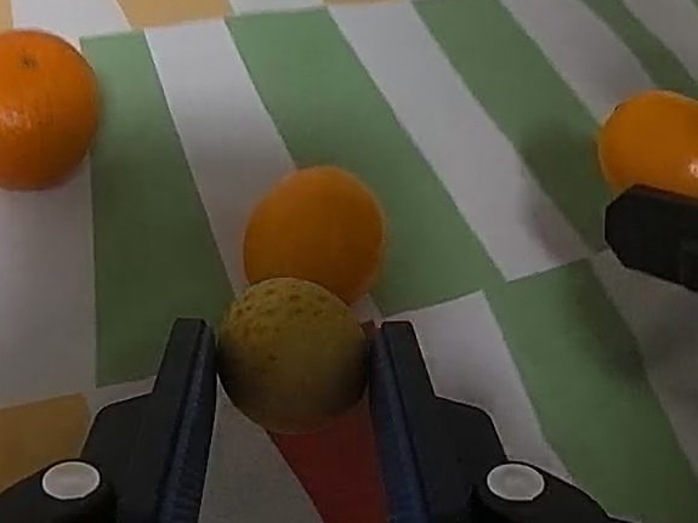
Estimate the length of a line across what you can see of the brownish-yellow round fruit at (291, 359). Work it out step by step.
Physical size ≈ 2.6 cm
Opposite edges: (291, 278), (291, 432)
Apparent size = 432 - 278 = 154 px
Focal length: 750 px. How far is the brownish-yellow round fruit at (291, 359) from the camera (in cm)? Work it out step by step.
Distance = focal length × physical size / apparent size = 750 × 2.6 / 154 = 12.7 cm
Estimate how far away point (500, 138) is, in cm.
22.4
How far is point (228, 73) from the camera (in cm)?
22.4
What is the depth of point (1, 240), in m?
0.174
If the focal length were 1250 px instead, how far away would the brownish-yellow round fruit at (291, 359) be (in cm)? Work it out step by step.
Distance = focal length × physical size / apparent size = 1250 × 2.6 / 154 = 21.1 cm
